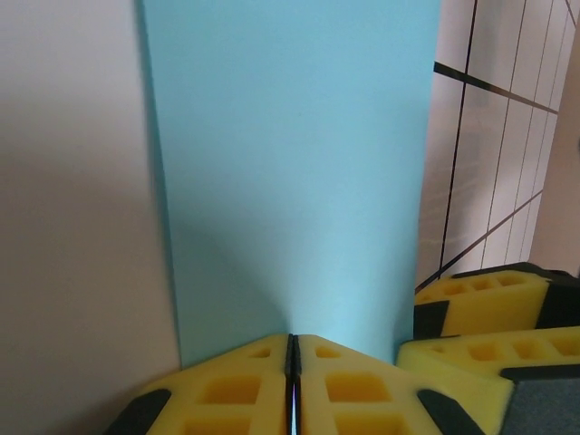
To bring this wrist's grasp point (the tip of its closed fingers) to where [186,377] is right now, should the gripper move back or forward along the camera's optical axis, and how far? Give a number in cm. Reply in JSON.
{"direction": "back", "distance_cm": 2.5}

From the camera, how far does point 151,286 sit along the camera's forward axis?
0.218 ft

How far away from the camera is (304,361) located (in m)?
0.075

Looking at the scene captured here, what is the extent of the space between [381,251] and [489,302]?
60 millimetres

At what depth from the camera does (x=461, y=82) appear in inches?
6.67

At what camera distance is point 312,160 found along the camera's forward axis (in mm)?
91

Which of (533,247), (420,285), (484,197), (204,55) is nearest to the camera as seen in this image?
(204,55)

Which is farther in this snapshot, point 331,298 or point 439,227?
point 439,227

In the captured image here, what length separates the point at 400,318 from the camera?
0.141 meters

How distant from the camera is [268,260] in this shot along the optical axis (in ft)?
0.281

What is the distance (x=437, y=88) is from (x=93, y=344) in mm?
150

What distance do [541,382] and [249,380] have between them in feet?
0.285

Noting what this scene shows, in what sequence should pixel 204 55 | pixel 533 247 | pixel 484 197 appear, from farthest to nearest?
pixel 533 247 → pixel 484 197 → pixel 204 55

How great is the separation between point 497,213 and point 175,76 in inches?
11.58

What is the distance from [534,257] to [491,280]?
492mm

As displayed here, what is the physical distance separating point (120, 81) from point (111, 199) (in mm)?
19

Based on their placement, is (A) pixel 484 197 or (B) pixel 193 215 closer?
(B) pixel 193 215

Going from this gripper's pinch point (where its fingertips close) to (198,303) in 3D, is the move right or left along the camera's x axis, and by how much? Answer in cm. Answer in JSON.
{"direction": "left", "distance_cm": 2.0}

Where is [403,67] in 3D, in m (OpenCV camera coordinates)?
(0.038, -0.050, 0.118)

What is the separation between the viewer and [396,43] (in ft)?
0.368

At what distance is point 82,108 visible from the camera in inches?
2.06

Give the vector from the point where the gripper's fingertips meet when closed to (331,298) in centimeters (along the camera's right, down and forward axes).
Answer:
(1.1, -1.0, 1.4)

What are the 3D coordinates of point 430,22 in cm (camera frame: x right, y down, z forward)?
(5.1, -7.1, 12.8)

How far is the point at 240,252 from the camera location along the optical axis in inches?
3.10

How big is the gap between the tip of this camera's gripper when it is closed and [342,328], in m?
0.027

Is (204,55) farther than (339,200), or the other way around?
(339,200)

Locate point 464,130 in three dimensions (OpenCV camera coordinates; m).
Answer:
(0.092, -0.046, 0.185)
